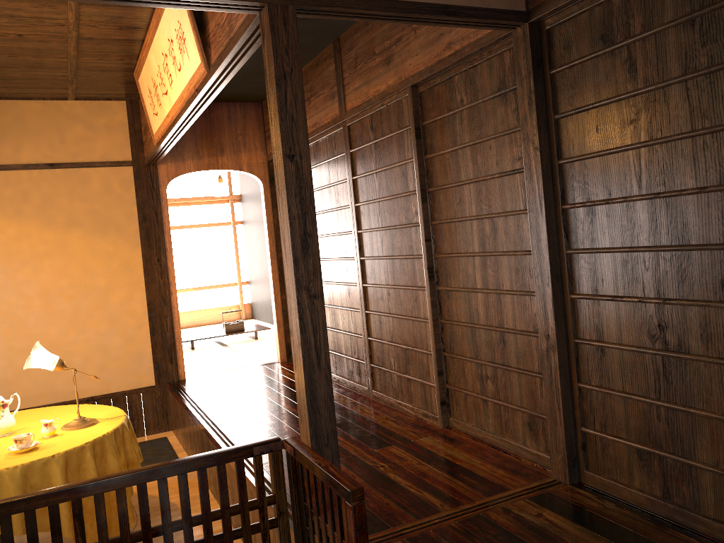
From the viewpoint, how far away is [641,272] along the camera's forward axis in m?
2.36

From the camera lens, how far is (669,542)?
217 centimetres

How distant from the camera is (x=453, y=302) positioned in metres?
3.55

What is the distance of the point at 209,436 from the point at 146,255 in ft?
7.39

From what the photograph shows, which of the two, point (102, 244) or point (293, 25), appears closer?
point (293, 25)

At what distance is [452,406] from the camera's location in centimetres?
367

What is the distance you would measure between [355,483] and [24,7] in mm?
3257

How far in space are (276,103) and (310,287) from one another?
0.66 m

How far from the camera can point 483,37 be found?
296 centimetres

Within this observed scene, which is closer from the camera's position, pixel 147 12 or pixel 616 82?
pixel 616 82

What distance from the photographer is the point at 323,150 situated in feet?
16.2

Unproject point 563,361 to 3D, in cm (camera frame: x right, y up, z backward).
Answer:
(87, -47, -272)

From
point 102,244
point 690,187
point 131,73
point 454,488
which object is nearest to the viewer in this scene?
point 690,187

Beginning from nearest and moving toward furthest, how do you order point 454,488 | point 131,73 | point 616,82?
1. point 616,82
2. point 454,488
3. point 131,73

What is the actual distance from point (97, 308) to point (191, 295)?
8.72 meters

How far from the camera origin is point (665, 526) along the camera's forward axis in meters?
2.28

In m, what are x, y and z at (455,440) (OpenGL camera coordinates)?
(0.51, -1.03, -3.43)

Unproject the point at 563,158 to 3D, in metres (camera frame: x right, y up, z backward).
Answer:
(0.85, 0.40, -2.65)

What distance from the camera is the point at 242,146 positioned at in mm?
6104

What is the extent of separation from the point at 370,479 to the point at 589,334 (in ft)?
4.04

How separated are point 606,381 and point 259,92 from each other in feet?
14.0

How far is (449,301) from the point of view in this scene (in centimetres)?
359

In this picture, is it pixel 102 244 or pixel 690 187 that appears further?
pixel 102 244
